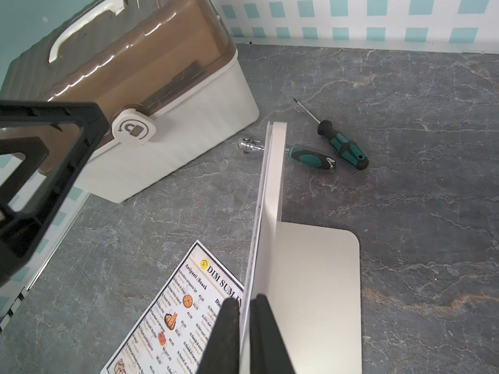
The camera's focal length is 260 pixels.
tool tip to the green-handled screwdriver at (x=350, y=151), distance please

29.2 cm

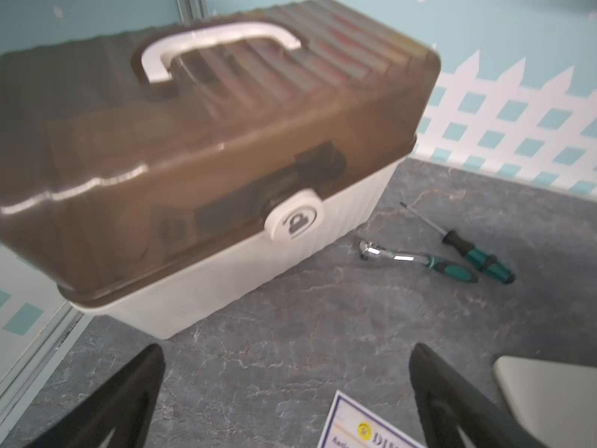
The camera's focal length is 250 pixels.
tool tip to the screwdriver at (x=486, y=263), distance please

34.1 cm

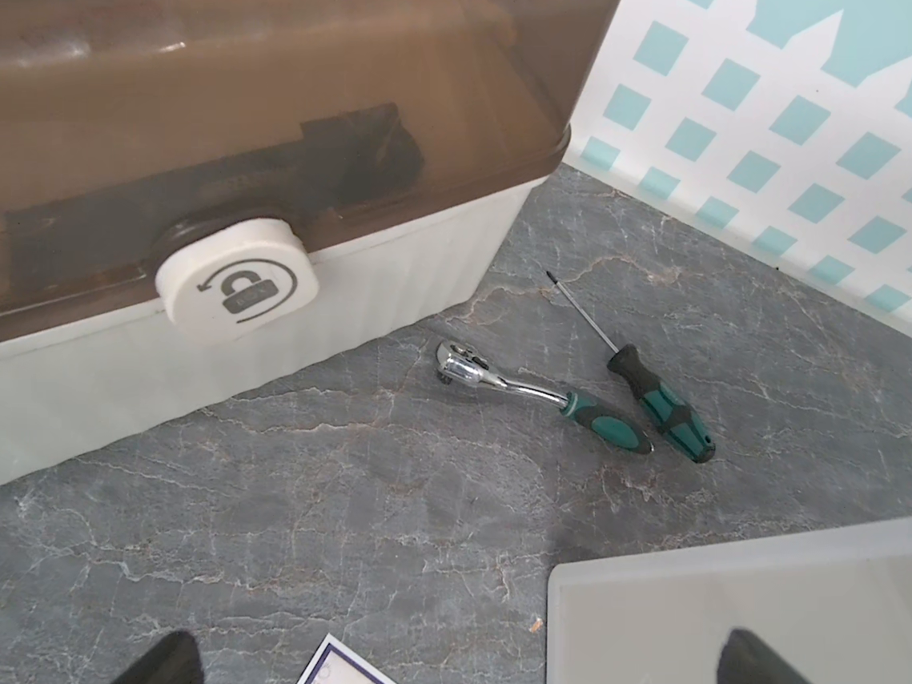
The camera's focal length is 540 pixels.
tool tip to the screwdriver at (x=673, y=417), distance please

29.5 cm

